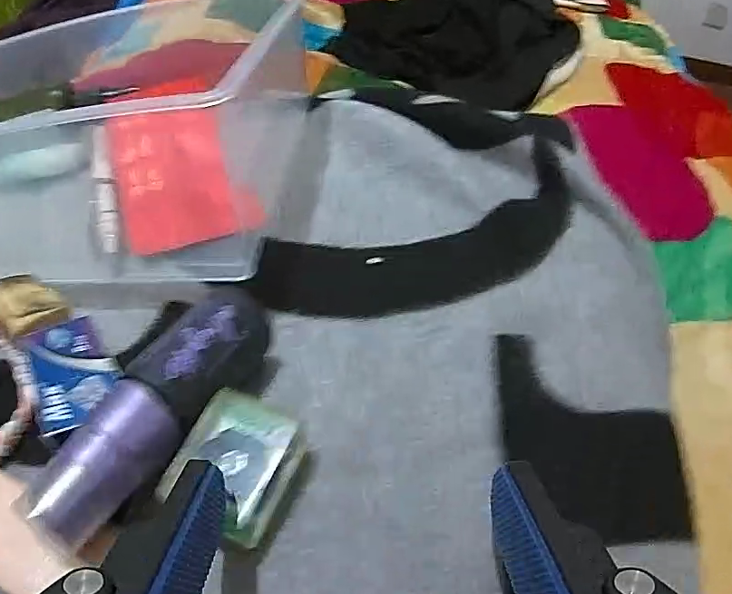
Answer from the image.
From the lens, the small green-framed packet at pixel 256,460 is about 13.1 centimeters away.
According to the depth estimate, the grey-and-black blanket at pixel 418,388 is 16.1 centimeters from the camera.
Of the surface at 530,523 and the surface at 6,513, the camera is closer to the surface at 530,523.
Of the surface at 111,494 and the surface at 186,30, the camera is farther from the surface at 186,30.
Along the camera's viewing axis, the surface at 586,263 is 19.6 centimeters out.
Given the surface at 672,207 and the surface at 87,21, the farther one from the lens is the surface at 672,207.
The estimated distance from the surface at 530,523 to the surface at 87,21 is 32.6 centimeters.
